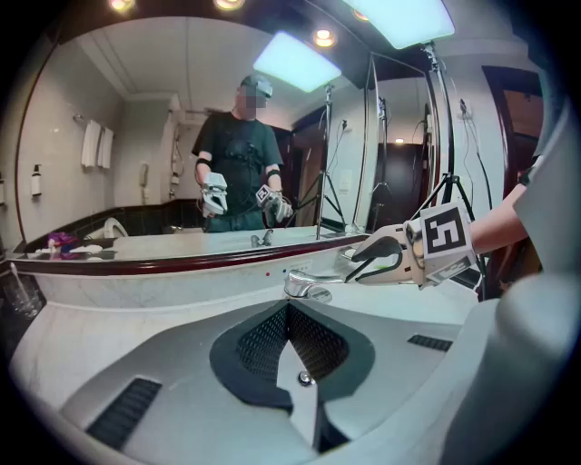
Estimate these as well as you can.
Estimate the distance between the camera and point (235,189). Tell me briefly.
Answer: In camera coordinates, point (235,189) has a depth of 764 millimetres.
depth of point (378,307)
Tell me briefly.
Answer: The range from the camera to point (378,307) is 328 millimetres.
In this image, is point (274,347) over 60 millimetres away from the camera?
Answer: Yes
Of point (268,307) and point (317,270), which sits deeper in the scene? Answer in a sentence.
Answer: Between point (268,307) and point (317,270), the more distant from the lens is point (317,270).
Now determine: point (286,107) or point (231,229), which is farther from the camera? Answer in a sentence.
Answer: Of point (286,107) and point (231,229), the one farther from the camera is point (286,107).
